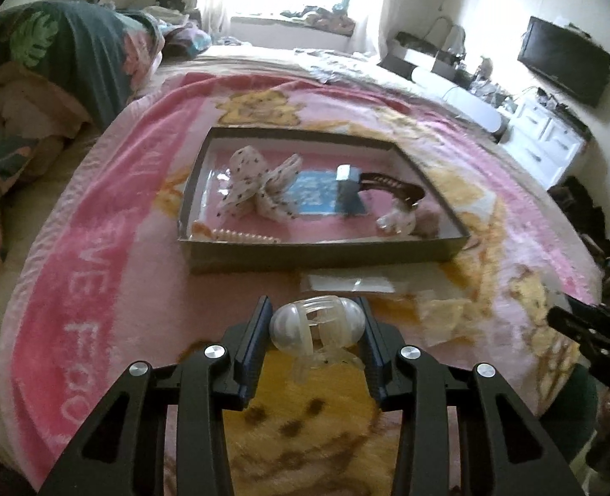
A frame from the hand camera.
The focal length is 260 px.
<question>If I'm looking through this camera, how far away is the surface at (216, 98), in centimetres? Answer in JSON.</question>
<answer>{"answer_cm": 50.0}</answer>
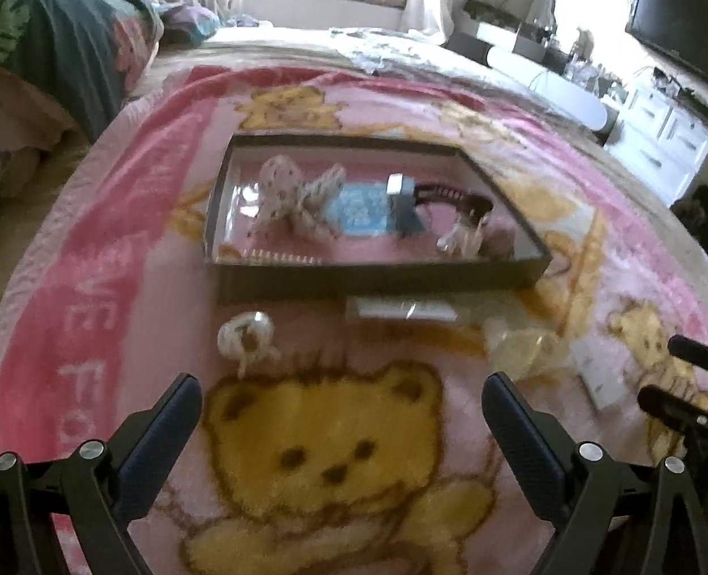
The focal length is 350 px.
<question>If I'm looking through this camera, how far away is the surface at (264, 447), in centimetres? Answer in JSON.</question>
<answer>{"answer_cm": 17.9}</answer>
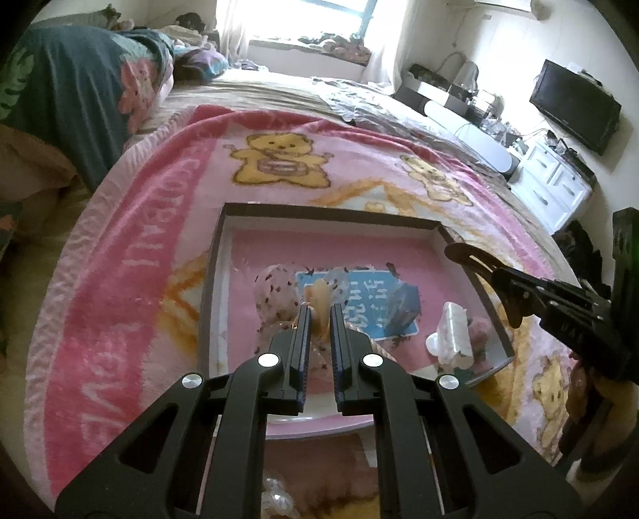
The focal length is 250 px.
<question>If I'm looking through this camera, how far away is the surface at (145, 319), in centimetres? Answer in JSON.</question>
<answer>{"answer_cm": 17.9}</answer>
